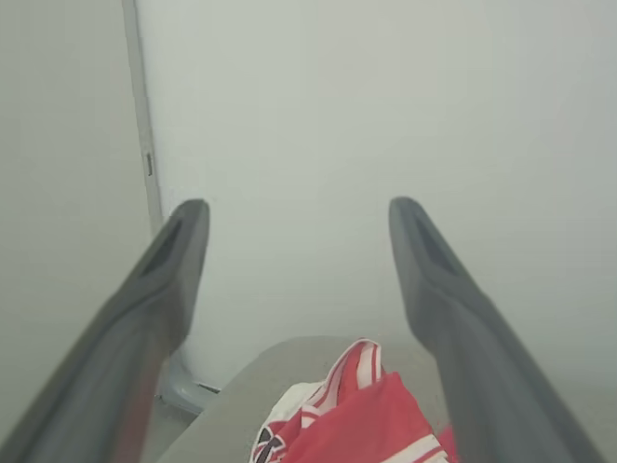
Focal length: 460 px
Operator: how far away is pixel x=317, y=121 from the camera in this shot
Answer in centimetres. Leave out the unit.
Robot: 65.4
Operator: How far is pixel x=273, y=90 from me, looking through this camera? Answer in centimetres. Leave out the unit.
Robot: 66.9
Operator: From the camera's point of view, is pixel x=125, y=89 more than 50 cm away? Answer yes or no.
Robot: Yes.
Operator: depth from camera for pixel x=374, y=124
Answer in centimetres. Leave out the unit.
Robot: 61.7
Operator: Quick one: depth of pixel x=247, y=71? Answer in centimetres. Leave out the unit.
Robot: 67.7
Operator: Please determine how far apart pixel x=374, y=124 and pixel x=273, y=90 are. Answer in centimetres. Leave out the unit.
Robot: 16.7
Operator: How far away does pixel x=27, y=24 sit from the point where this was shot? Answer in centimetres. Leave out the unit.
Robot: 55.6
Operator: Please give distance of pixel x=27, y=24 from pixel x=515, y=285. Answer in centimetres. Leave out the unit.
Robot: 72.3
